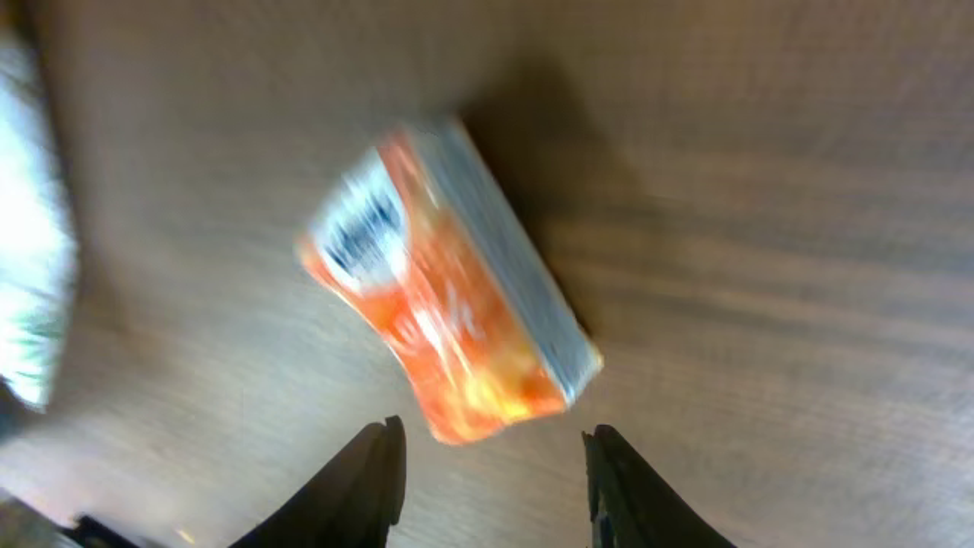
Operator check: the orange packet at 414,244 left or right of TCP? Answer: left
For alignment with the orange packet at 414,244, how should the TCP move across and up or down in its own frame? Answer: left: 1.6 centimeters, up: 3.0 centimeters
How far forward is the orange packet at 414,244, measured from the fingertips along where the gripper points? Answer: 3.4 centimeters
